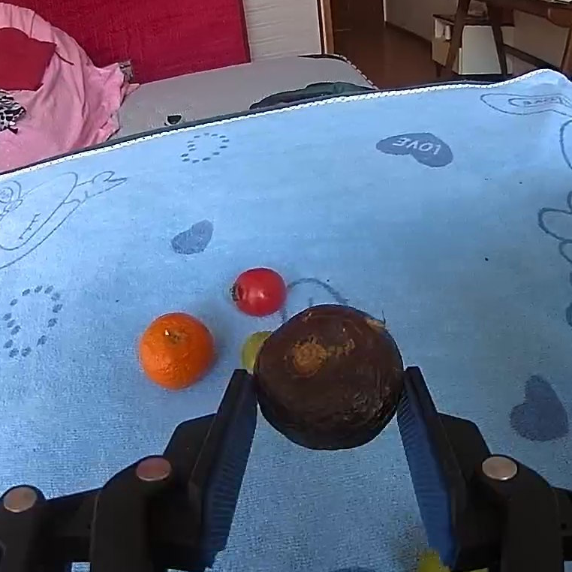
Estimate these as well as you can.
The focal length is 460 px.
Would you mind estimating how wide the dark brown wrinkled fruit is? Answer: Just about 3.7 cm.
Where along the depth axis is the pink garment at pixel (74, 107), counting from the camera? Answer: About 142.3 cm.
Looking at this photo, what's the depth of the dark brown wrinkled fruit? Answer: Roughly 11.2 cm.
